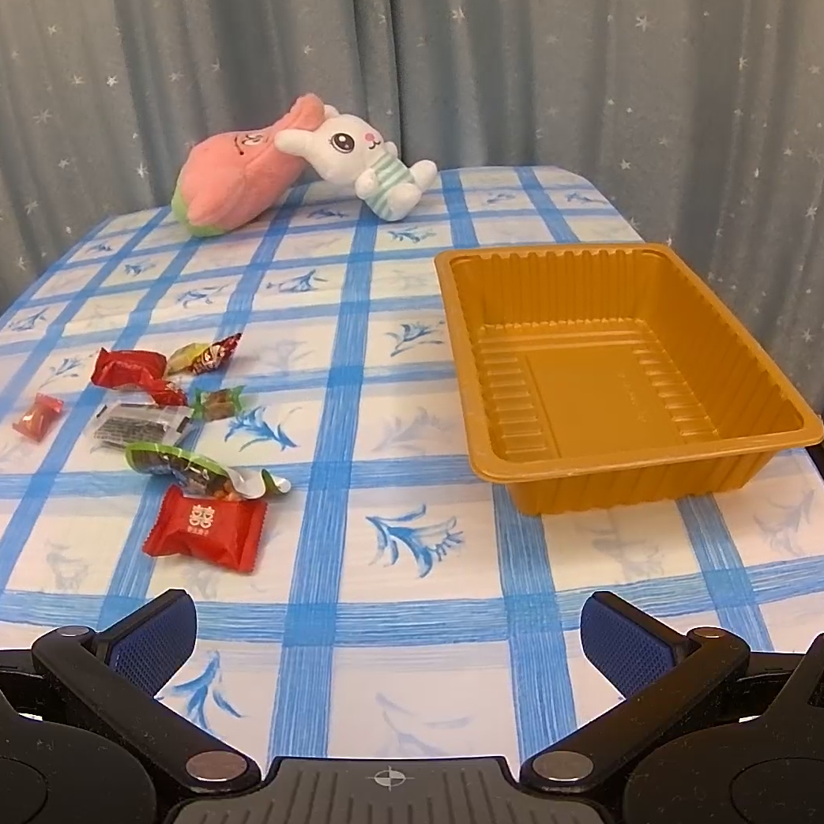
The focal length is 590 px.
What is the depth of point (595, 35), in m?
0.713
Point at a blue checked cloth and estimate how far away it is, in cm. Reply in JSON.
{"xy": [405, 615], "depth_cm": 29.7}
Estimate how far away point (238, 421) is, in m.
0.430
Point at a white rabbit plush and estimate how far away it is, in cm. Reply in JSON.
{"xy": [348, 152], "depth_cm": 61.4}
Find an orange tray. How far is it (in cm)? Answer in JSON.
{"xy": [611, 383], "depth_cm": 42.0}
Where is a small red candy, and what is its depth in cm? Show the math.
Pixel: (221, 533)
Endpoints: (199, 559), (210, 499)
Size in the image = sqrt((210 - 199)**2 + (559 - 499)**2) = 61 px
Physical size ~ 3.5 cm
Distance from the camera = focal length * physical size / size in the image = 590 * 3.5 / 61 = 33.9 cm
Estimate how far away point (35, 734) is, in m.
0.055
